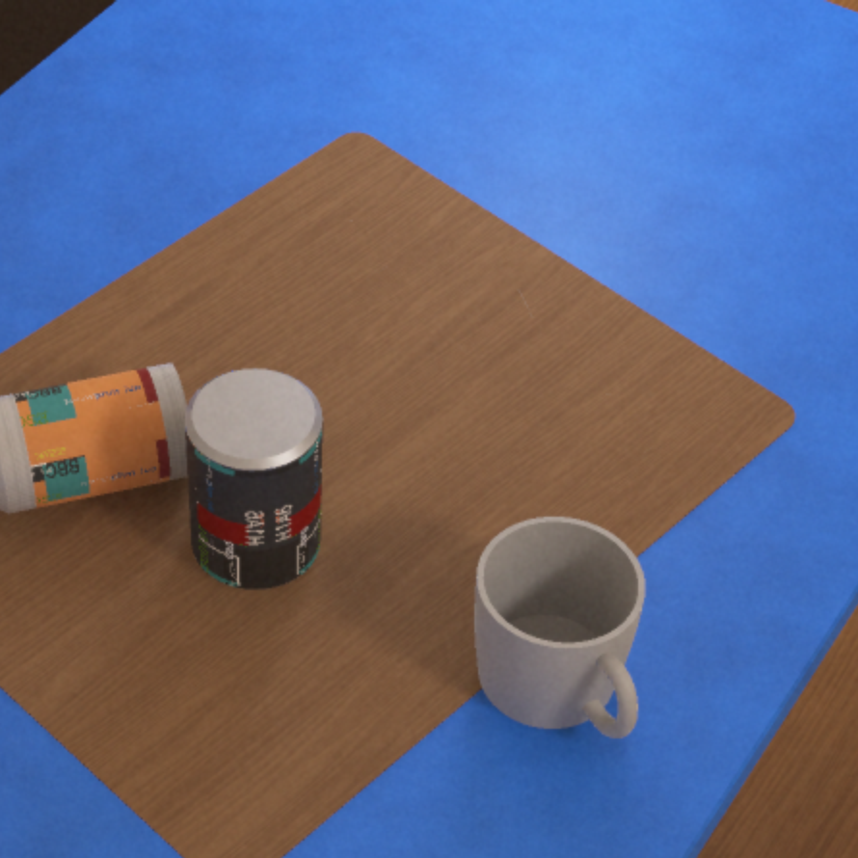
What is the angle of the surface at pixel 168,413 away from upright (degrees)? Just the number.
56
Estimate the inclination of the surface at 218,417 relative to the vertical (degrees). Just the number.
90
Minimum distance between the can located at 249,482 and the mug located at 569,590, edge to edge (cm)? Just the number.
10
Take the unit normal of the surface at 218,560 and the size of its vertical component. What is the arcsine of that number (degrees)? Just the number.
0
